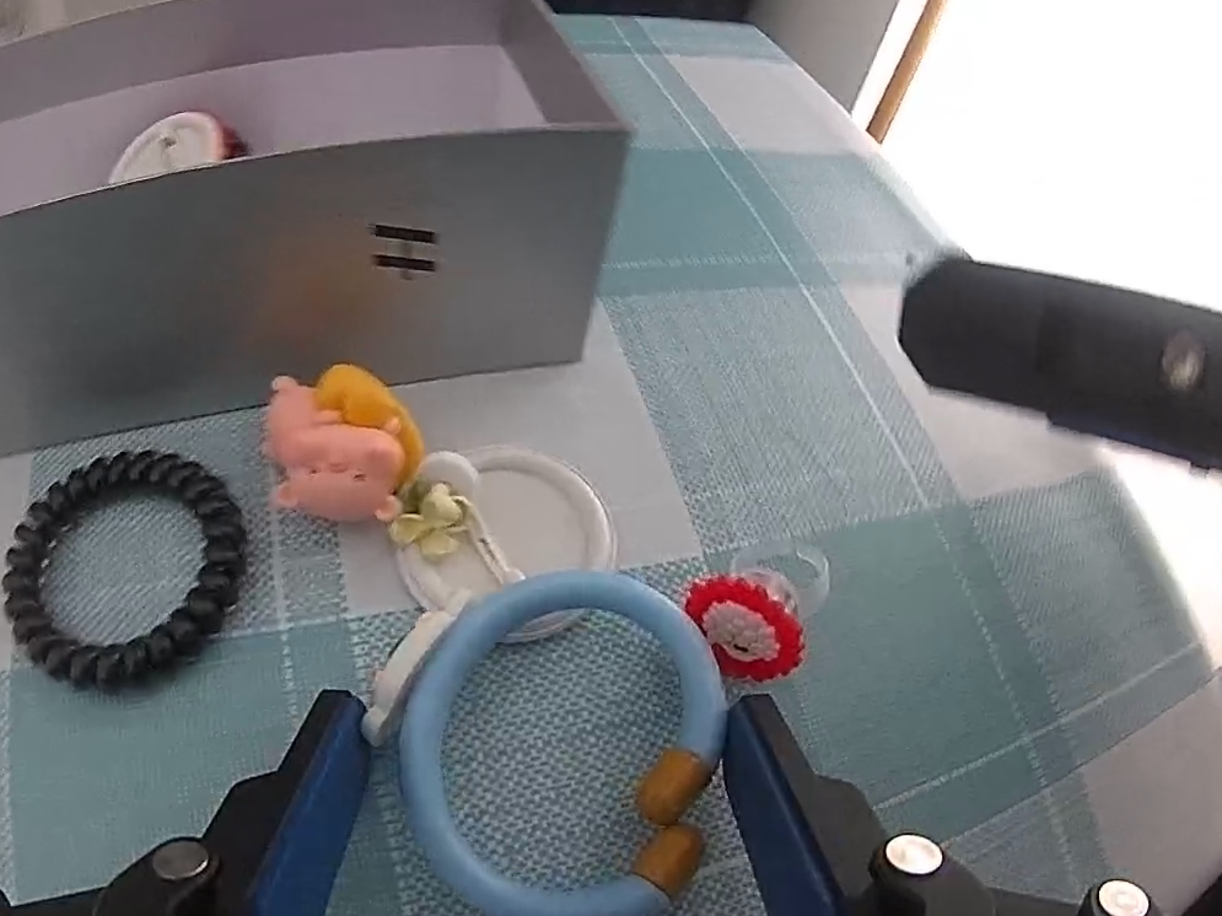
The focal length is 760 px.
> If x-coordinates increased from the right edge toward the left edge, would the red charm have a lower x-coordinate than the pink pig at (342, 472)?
Yes.
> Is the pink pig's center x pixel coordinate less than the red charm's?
Yes.
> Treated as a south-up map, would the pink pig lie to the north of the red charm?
No.
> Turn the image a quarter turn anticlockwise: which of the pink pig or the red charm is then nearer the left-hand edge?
The pink pig.
